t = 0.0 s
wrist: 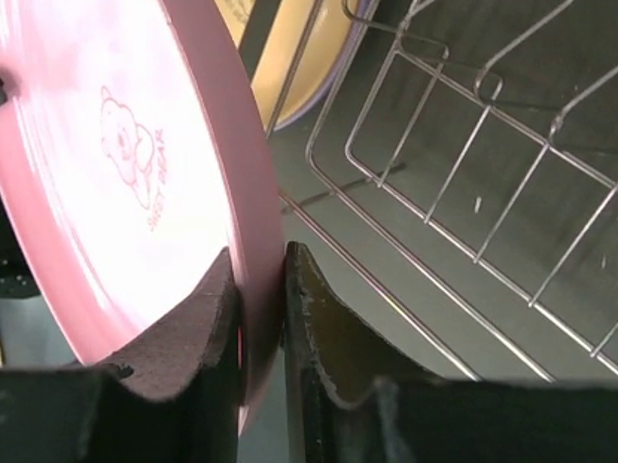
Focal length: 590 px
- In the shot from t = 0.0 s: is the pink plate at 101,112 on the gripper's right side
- no
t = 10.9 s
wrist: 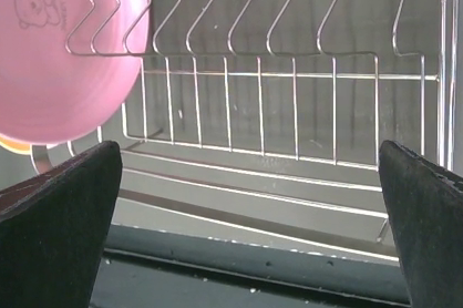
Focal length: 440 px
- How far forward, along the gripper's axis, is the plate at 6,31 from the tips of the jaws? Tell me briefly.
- Still 5.7 in.
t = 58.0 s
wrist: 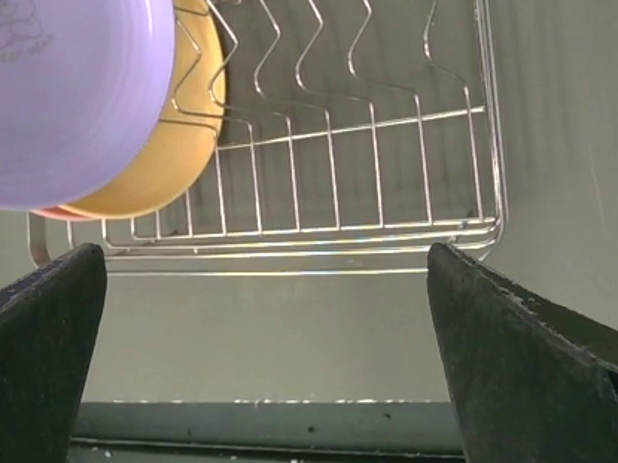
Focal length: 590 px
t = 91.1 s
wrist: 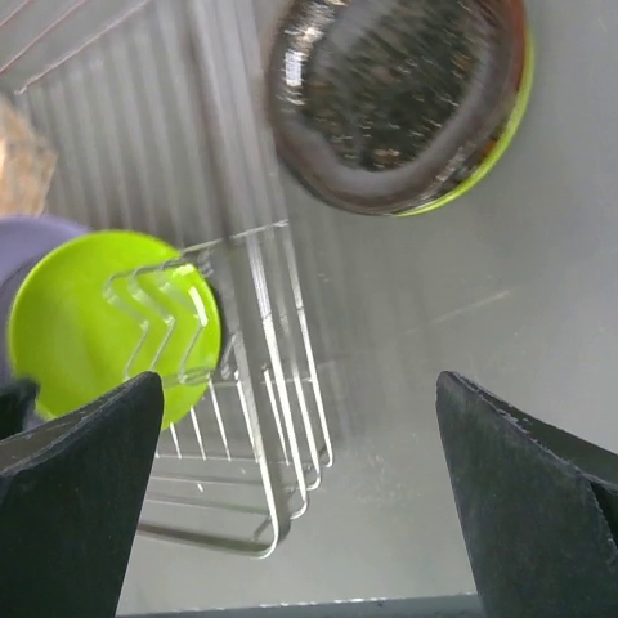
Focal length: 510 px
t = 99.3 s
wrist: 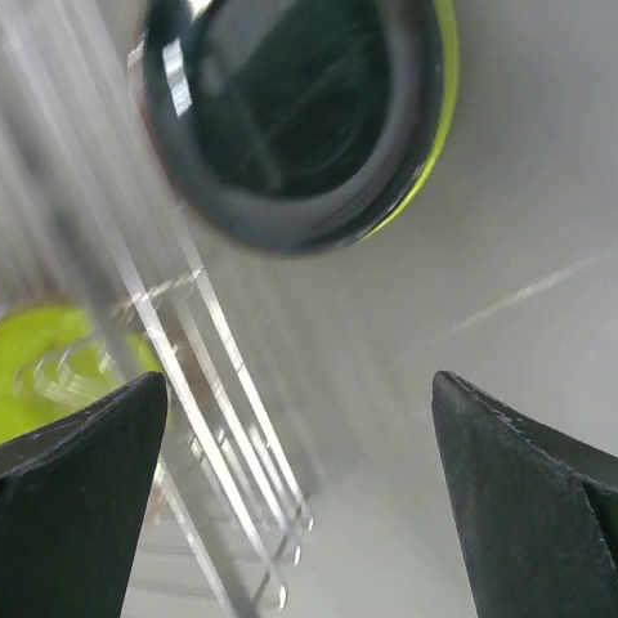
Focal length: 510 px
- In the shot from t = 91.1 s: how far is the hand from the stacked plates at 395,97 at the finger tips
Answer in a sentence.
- I estimate 8.1 in.
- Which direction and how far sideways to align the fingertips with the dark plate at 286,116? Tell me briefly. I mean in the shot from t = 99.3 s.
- Maybe 0.3 in left.
